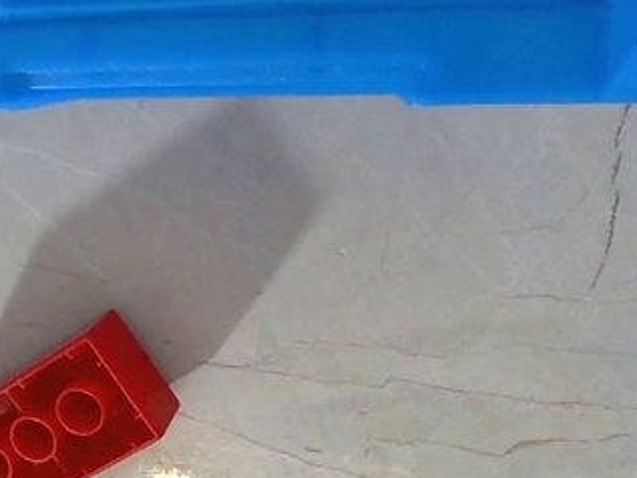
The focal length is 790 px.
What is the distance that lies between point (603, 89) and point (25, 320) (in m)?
0.155

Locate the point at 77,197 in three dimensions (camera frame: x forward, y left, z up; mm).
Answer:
(199, 63, 11)

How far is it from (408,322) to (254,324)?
3.9 centimetres

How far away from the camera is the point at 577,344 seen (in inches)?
7.80

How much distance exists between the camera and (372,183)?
0.192m

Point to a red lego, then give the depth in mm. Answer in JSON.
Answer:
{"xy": [47, 412], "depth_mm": 193}

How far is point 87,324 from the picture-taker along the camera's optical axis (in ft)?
0.683

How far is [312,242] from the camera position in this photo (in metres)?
0.197

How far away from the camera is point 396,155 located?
0.190 meters

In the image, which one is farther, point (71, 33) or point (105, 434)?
point (105, 434)

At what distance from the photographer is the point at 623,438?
7.99 inches

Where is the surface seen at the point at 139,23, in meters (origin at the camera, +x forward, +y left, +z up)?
(0.134, 0.031, 0.037)

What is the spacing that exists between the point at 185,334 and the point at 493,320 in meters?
0.077

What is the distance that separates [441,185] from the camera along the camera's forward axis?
7.53 inches

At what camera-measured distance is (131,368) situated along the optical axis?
0.193 meters

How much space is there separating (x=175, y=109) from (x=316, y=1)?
0.043 meters
